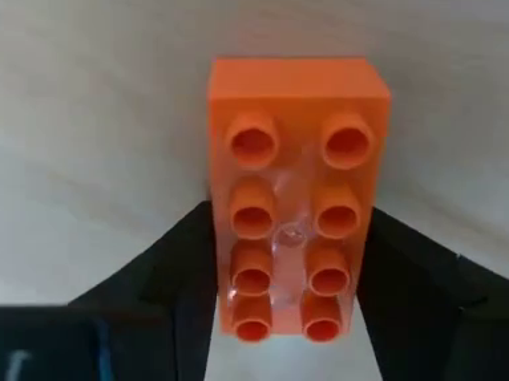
To pick up the orange block, how wide is it across (inches)? -> approx. 1.2 inches
